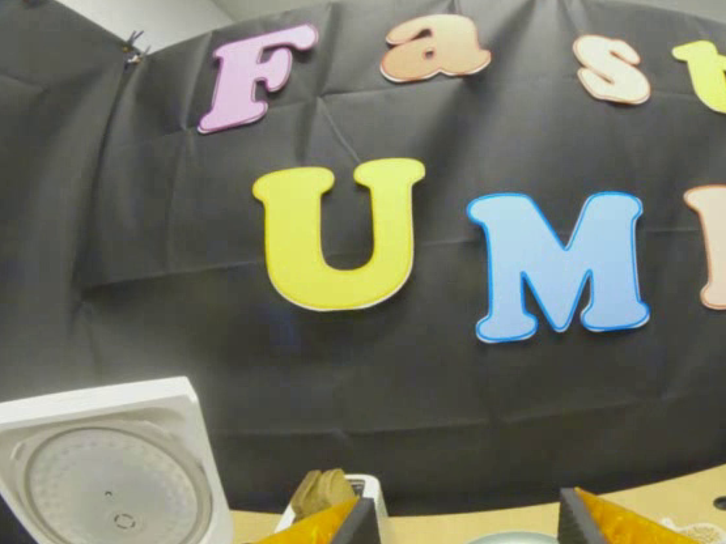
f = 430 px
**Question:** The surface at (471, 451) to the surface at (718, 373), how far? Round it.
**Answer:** 59 centimeters

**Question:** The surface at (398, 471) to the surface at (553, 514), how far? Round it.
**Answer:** 34 centimeters

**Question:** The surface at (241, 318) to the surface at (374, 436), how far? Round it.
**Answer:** 40 centimeters

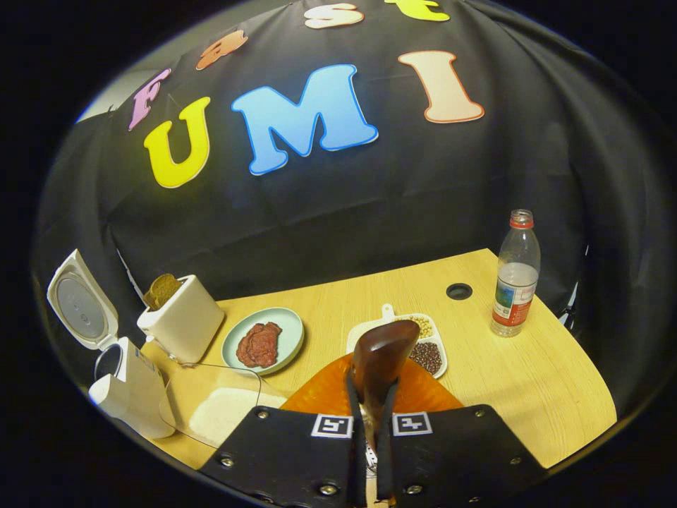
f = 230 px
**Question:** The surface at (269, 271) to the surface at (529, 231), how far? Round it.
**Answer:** 67 centimeters

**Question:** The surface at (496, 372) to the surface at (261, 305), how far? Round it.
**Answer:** 56 centimeters

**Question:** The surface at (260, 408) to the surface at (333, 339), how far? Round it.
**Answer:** 35 centimeters

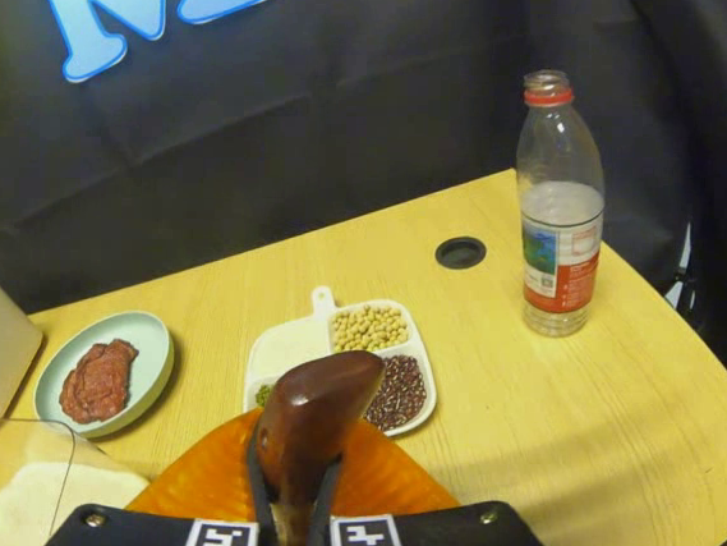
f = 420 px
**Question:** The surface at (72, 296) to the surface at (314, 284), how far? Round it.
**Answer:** 55 centimeters

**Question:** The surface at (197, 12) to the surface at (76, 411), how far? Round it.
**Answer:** 59 centimeters

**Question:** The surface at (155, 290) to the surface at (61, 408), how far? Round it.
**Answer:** 24 centimeters

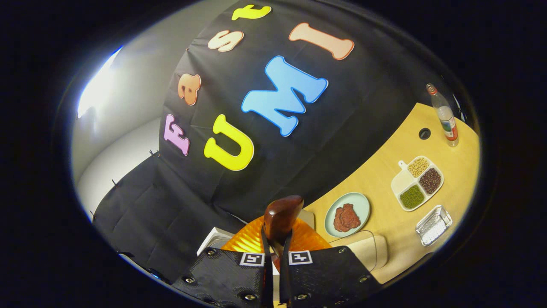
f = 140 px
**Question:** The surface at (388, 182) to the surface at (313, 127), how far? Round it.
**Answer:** 41 centimeters

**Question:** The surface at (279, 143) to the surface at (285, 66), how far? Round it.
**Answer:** 42 centimeters

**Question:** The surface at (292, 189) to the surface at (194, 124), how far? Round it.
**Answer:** 76 centimeters

